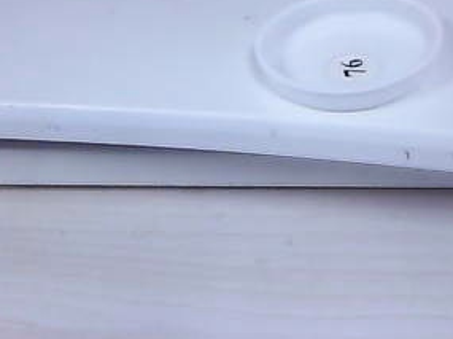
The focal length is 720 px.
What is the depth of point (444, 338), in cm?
24.4
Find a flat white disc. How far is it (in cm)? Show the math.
Location: (347, 50)
Edges: (253, 50), (442, 50)
Size in the image = 442 - 253 = 189 px
Physical size ~ 6.7 cm
Distance = focal length * physical size / size in the image = 720 * 6.7 / 189 = 25.5 cm
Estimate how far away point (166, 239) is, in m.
0.290
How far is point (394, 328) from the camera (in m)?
0.248
